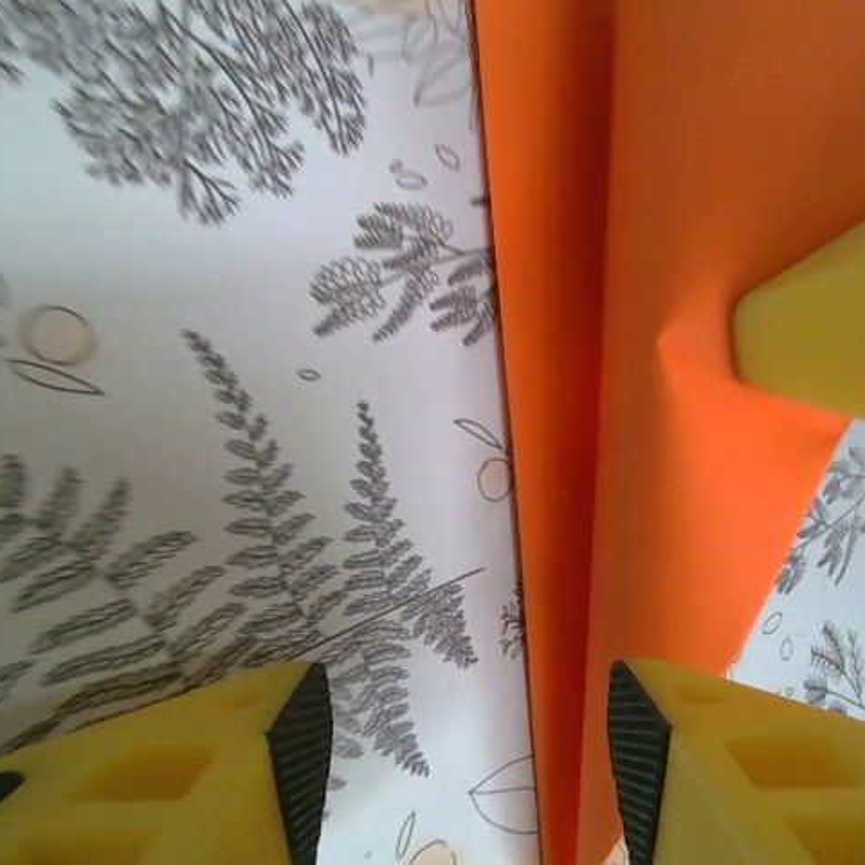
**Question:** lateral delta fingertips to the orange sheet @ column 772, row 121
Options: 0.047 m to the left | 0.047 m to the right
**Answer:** 0.047 m to the right

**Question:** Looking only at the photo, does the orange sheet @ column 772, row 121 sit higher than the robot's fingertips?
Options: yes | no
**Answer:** yes

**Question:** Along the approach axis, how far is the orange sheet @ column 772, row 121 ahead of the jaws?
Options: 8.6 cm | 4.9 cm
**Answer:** 4.9 cm

